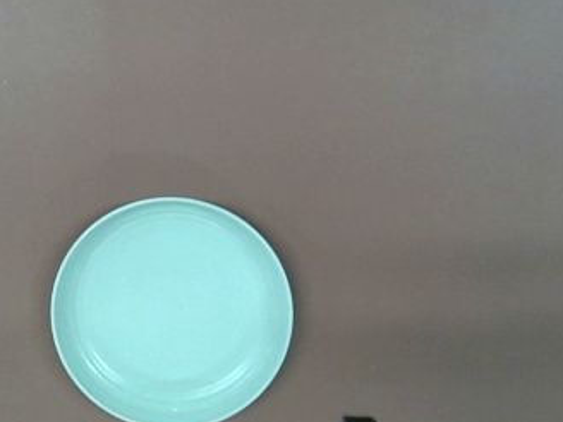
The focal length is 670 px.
Measured from the camera, the surface at (12, 290) is 54.9 cm away.
The surface at (42, 151) has a depth from the camera of 53.2 cm.
From the lens, the surface at (273, 234) is about 56.1 cm away.
The surface at (24, 9) is at a depth of 51.3 cm.
The image puts the surface at (282, 265) at a depth of 56.7 cm.
Seen from the camera, the surface at (213, 112) lies at a depth of 54.1 cm.
